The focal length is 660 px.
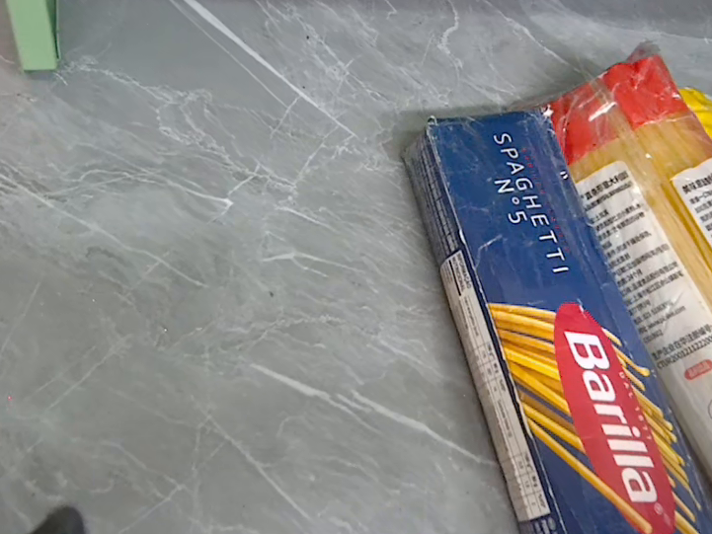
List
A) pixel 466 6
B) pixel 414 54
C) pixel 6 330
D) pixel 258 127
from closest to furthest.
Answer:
1. pixel 6 330
2. pixel 258 127
3. pixel 414 54
4. pixel 466 6

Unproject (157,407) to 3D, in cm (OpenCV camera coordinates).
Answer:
(-7.0, 4.5, 25.7)

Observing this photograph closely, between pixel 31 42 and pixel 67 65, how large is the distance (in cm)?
3.5

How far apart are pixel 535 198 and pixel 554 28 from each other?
0.154 m

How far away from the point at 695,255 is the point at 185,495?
9.35 inches

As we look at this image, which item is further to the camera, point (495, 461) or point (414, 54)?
point (414, 54)

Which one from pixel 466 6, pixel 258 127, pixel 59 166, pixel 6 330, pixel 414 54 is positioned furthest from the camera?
pixel 466 6

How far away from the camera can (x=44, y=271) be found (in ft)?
0.861

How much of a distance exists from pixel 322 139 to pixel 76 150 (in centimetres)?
10.5

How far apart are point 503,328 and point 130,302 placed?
0.145 metres

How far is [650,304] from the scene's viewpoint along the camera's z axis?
0.999 feet

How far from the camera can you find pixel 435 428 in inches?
11.06

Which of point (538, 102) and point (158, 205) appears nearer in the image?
point (158, 205)

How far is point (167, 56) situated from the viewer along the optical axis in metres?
0.309

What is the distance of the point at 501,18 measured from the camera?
1.246ft

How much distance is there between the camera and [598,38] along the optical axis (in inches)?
15.69

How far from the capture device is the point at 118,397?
25.4 cm

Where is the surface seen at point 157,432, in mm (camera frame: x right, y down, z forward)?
(-69, 52, 254)

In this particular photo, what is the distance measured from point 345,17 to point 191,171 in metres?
0.122

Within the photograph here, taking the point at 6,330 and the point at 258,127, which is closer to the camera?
the point at 6,330

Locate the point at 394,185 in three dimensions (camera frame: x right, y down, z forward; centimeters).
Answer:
(1.9, -3.8, 31.8)

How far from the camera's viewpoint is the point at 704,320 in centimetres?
29.4

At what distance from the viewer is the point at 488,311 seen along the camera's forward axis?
0.274 meters
